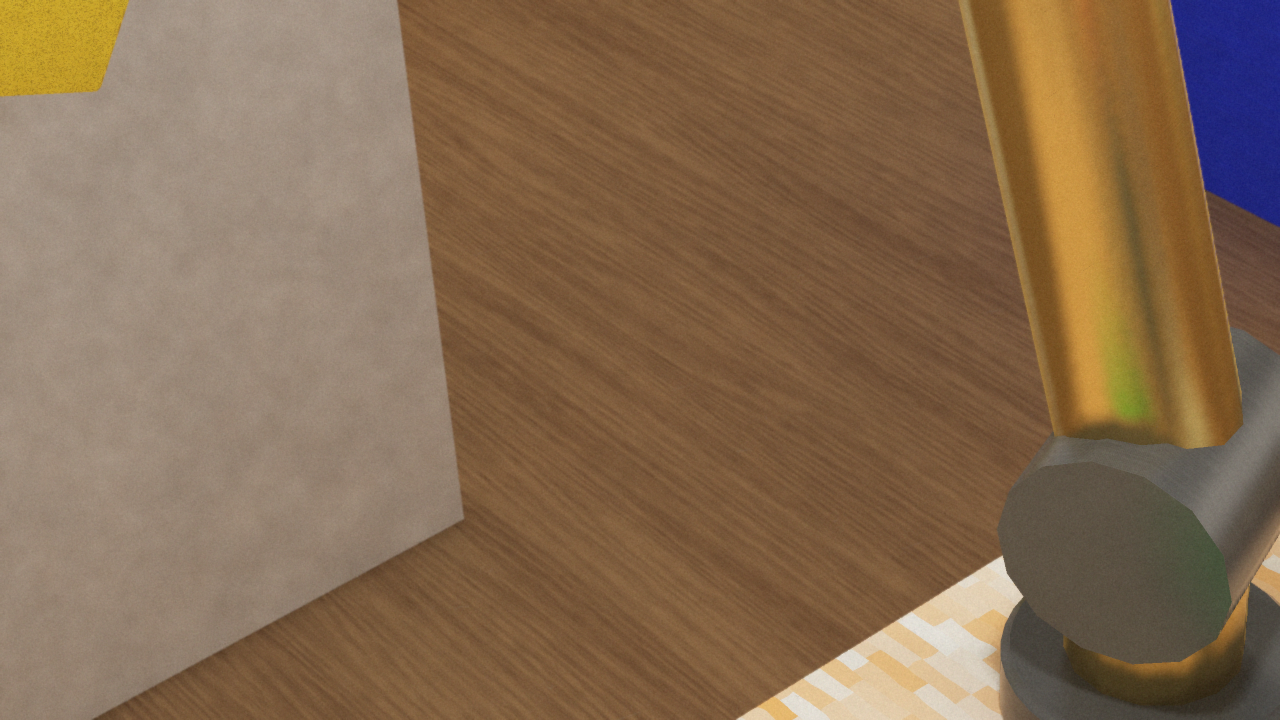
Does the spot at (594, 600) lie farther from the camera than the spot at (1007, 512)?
Yes.
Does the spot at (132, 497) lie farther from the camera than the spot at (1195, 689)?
Yes.
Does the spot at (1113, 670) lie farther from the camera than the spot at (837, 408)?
No.
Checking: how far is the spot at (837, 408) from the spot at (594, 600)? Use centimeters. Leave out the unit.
37.3
